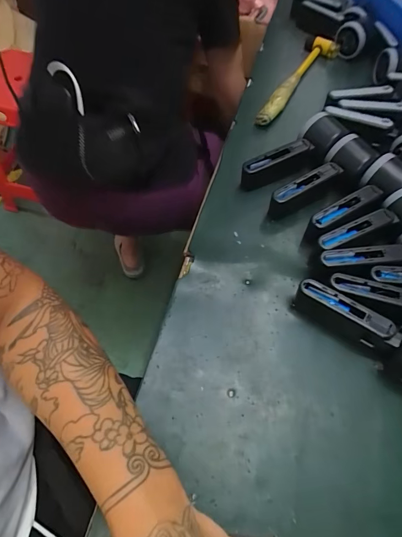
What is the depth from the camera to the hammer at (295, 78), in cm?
61.4
